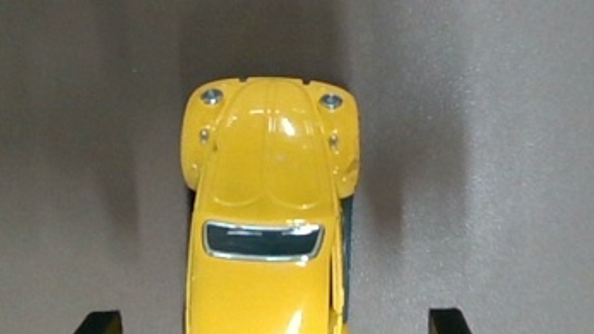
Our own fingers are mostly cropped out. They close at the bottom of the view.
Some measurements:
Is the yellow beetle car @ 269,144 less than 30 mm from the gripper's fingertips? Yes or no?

No

